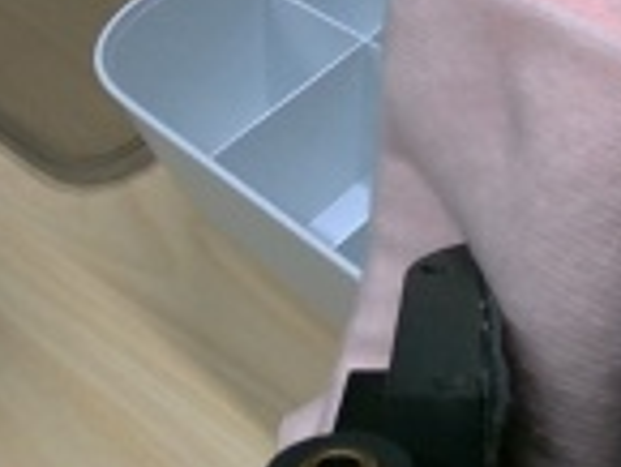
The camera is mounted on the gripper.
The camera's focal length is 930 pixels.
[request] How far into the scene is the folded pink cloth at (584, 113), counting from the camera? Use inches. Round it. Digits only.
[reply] 3
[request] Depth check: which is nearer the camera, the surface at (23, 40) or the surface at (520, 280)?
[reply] surface at (520, 280)
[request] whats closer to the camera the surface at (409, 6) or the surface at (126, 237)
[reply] surface at (409, 6)
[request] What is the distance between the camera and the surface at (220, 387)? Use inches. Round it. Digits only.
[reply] 13
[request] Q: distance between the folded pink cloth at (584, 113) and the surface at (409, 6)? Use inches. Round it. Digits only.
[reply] 1
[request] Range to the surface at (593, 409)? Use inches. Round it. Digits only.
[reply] 3
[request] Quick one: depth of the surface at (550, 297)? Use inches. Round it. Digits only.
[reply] 3
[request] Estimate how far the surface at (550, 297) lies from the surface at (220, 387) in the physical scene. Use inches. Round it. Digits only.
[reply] 10
